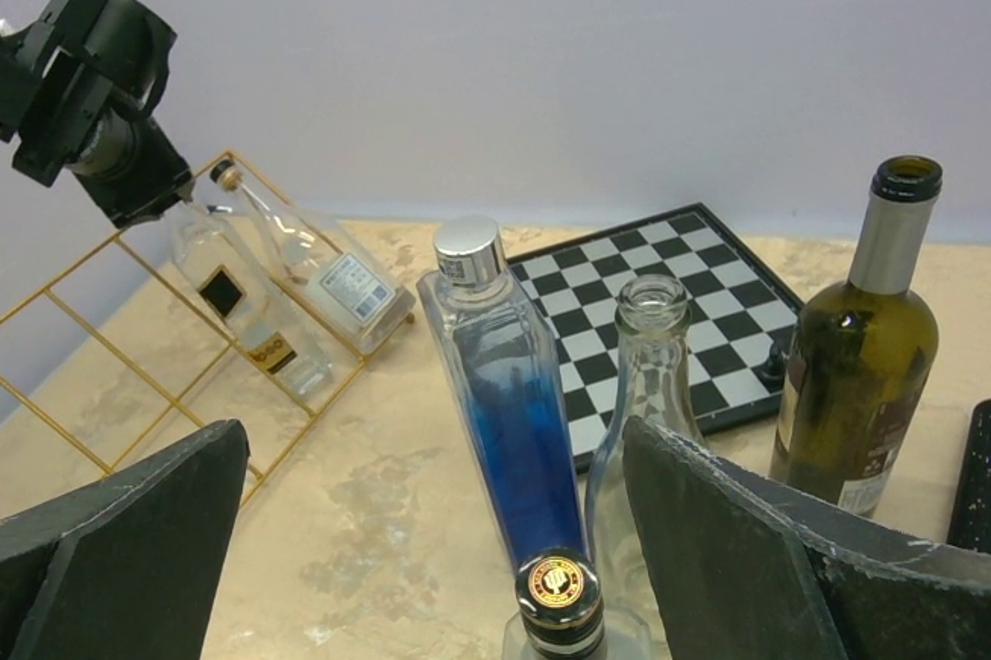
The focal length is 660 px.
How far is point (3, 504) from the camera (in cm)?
72.0
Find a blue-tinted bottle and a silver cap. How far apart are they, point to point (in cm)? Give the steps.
Blue-tinted bottle: pixel (492, 334), depth ≈ 34.1 cm
Silver cap: pixel (465, 242), depth ≈ 32.7 cm
Difference in the image plane ≈ 4.8 cm
Depth difference = 34.1 − 32.7 = 1.4 cm
Straight-line distance = √(difference in the image plane² + depth difference²) = √(4.8² + 1.4²) = 5.0 cm
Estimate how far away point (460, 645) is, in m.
0.497
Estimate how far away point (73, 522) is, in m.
0.087
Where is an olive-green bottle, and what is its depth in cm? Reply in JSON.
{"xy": [864, 348], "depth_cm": 36.6}
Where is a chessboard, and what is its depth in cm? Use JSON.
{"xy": [680, 243], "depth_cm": 74.2}
